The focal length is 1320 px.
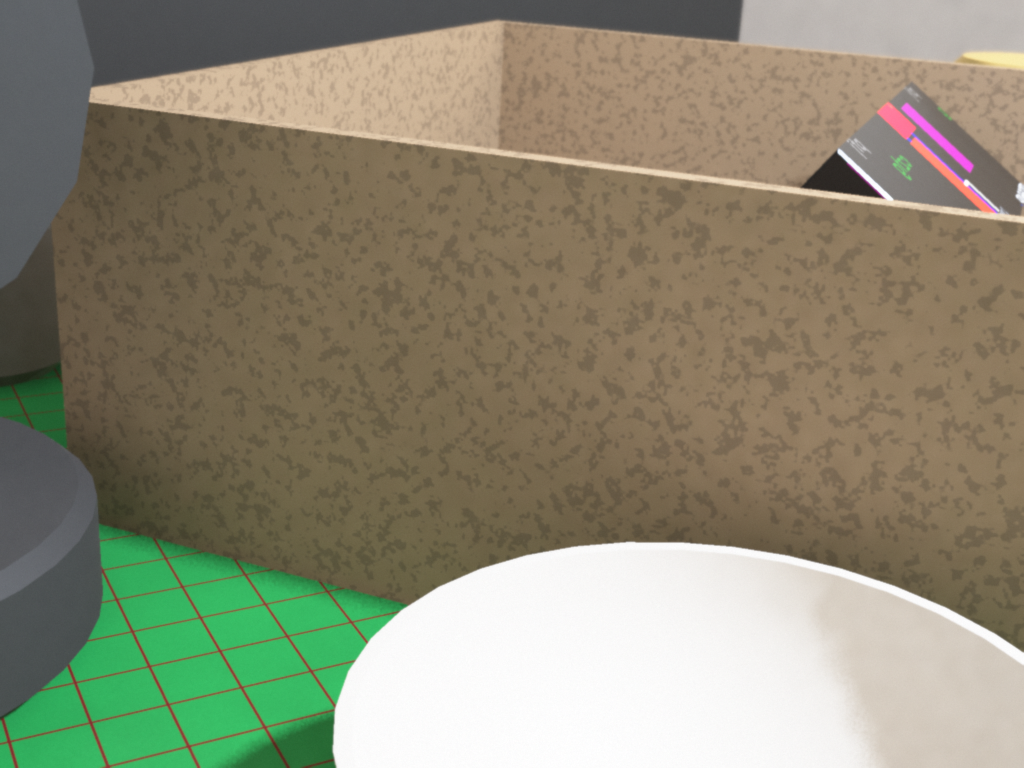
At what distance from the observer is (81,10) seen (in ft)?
2.47

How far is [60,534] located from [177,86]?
0.476 feet

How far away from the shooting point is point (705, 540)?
0.30 meters

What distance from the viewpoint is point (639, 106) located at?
1.908 ft

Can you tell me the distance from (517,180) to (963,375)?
104 mm

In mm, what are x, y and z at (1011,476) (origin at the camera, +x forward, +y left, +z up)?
(274, -104, -19)

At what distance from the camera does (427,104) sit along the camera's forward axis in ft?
1.76

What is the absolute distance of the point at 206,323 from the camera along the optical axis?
34.1 cm

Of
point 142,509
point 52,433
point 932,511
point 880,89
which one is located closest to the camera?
point 932,511

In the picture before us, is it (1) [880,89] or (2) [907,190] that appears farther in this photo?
(1) [880,89]

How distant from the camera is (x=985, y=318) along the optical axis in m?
0.27

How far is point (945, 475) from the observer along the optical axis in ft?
0.92

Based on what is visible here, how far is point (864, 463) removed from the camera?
285mm

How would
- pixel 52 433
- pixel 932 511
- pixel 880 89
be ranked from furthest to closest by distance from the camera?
pixel 880 89 → pixel 52 433 → pixel 932 511

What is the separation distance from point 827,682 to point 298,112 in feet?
0.88

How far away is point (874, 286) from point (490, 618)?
4.11 inches

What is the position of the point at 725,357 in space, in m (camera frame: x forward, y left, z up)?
(0.290, -0.047, 0.006)

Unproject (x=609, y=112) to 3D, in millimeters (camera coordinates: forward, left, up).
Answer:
(588, -43, 121)

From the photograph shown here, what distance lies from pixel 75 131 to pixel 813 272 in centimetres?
15.5

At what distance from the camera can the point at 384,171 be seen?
1.010 ft

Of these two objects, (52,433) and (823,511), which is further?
(52,433)

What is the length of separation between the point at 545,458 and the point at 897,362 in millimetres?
85
